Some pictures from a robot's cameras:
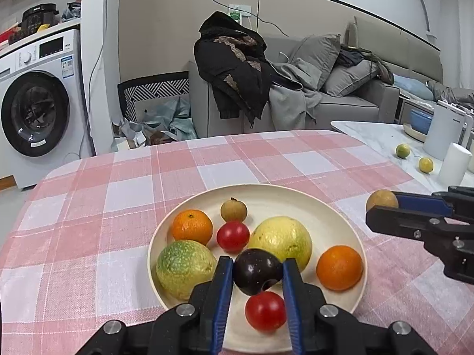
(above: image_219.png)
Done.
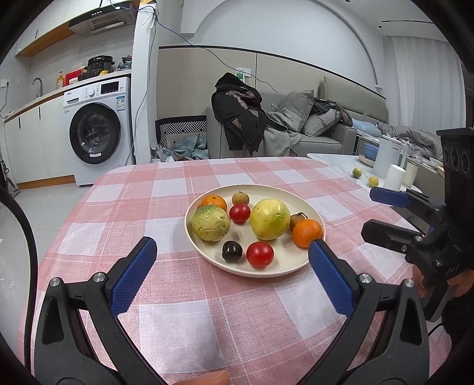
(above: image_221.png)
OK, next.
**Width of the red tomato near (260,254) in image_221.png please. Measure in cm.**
roughly 3.1 centimetres

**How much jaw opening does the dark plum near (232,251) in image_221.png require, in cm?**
roughly 2.4 centimetres

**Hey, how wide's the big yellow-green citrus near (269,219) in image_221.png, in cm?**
roughly 5.3 centimetres

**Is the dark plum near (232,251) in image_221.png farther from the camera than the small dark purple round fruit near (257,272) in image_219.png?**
yes

